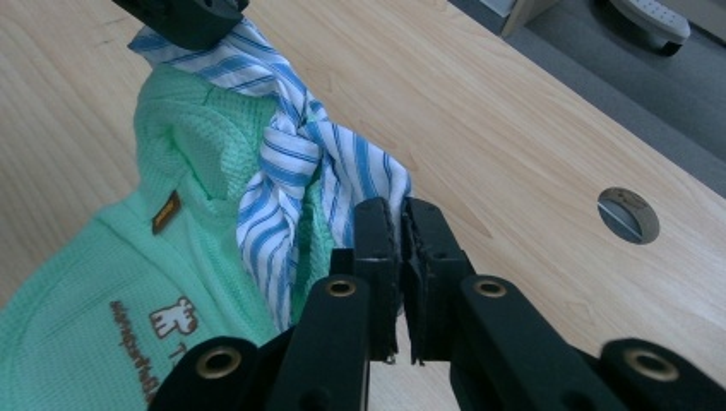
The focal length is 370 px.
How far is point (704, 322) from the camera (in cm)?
24.9
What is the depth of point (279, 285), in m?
0.10
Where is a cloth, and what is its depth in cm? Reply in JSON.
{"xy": [309, 144], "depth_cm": 10.6}
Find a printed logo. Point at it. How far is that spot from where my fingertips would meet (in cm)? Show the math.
Where the fingertips would meet: pixel (391, 226), depth ~ 11.2 cm
Printed logo: pixel (175, 317), depth ~ 20.6 cm
Ahead = object depth - fingertip depth = 20.6 - 11.2 = 9.4 cm
Right of the fingertips ~ -11.3 cm
Down from the fingertips ~ 5.6 cm
Total distance = sqrt(ahead**2 + right**2 + down**2) = sqrt(9.4**2 + (-11.3)**2 + 5.6**2) = 15.7 cm
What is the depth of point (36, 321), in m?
0.20
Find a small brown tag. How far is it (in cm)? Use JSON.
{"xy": [172, 206], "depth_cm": 22.6}
